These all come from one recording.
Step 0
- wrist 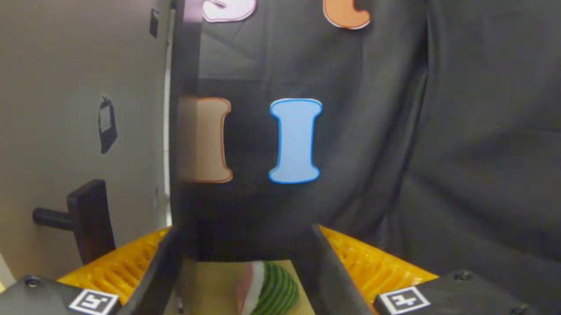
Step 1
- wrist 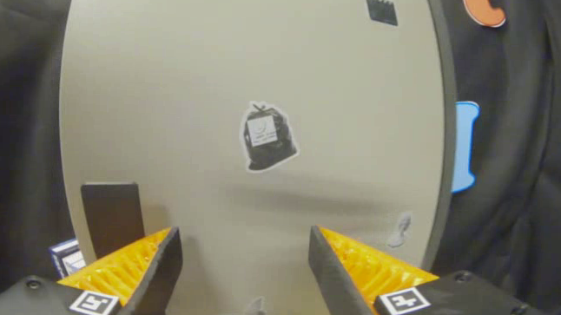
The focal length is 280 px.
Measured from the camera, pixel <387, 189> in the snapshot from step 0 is 0.827 metres away.
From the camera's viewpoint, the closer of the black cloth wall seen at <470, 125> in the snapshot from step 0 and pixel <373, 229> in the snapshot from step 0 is the black cloth wall seen at <470, 125> in the snapshot from step 0.
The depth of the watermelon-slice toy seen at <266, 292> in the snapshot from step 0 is 0.625 metres.
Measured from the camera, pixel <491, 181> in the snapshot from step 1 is 0.636 metres away.
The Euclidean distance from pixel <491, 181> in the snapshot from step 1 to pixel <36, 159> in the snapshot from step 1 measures 1.296 metres.
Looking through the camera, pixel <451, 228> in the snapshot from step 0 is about 0.654 metres away.
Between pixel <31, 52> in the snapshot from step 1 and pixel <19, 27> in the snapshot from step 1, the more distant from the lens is pixel <31, 52> in the snapshot from step 1.
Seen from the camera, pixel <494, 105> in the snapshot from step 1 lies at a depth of 0.587 metres.
